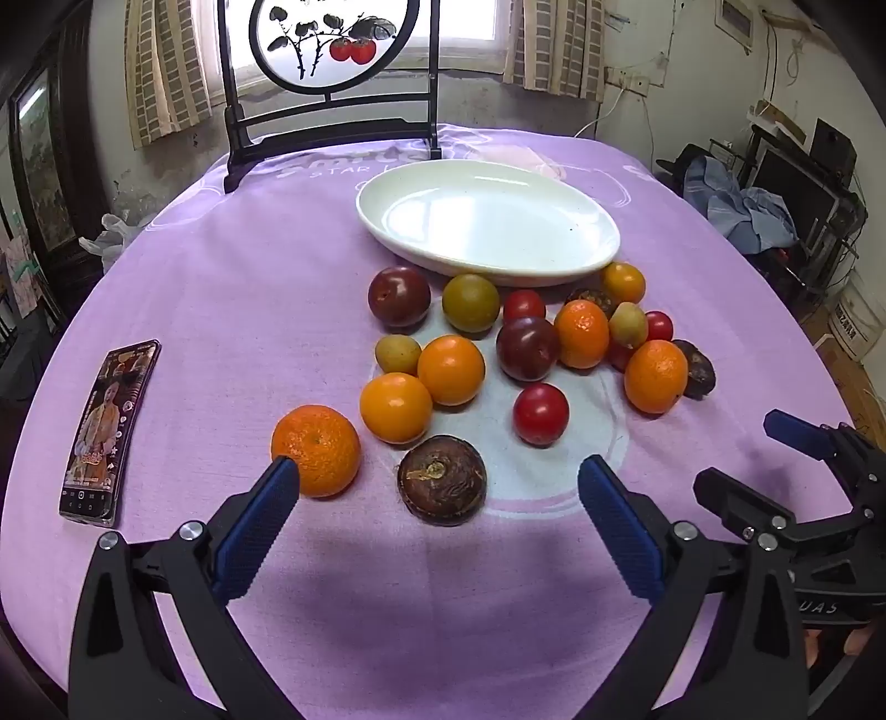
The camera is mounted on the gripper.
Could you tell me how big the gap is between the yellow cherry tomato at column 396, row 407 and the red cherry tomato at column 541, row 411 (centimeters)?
Roughly 4 cm.
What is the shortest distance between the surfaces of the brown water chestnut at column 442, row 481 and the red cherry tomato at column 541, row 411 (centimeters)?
Roughly 3 cm.
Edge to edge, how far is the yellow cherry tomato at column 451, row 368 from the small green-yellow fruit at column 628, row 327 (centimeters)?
Roughly 8 cm.
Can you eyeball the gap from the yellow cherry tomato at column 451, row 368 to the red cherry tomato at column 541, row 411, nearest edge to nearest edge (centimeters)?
Roughly 2 cm.
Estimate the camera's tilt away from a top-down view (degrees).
Roughly 39 deg.
